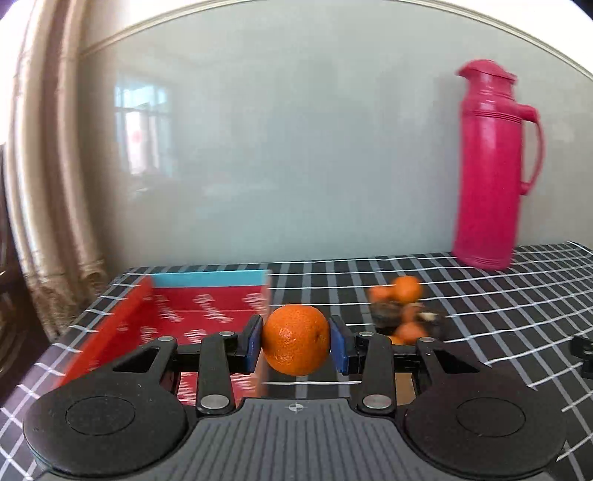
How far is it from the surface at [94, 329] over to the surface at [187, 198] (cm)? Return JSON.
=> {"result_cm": 31.3}
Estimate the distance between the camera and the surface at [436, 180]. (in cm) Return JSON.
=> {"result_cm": 48.6}
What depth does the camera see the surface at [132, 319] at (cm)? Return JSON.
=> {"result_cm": 28.6}
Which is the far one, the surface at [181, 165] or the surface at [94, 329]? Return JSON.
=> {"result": "surface at [181, 165]"}
